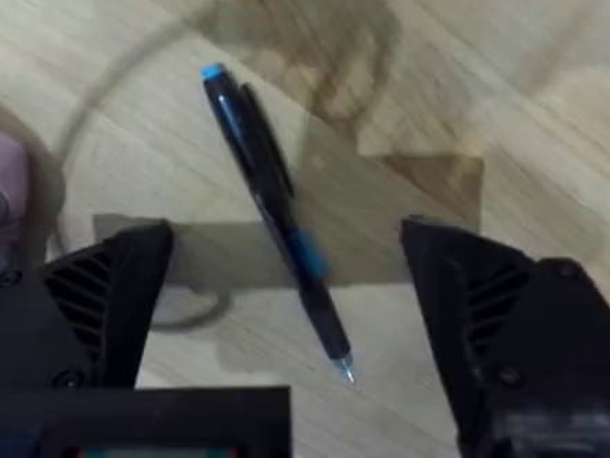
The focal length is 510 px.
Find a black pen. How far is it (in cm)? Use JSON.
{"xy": [238, 112], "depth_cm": 18.2}
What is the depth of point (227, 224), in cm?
20.6
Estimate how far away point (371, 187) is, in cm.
20.0
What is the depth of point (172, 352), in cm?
22.5
